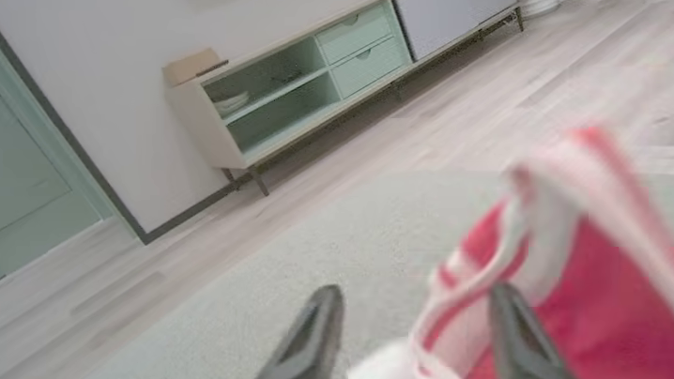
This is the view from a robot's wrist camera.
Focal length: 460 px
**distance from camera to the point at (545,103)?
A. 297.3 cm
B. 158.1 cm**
B

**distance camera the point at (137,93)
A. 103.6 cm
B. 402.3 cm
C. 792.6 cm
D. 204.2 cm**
D

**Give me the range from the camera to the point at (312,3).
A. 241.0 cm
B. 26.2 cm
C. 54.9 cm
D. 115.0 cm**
A

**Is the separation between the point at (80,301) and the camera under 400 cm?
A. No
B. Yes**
B

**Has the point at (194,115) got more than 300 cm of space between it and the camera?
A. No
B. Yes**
A

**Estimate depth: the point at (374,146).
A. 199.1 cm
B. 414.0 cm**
A

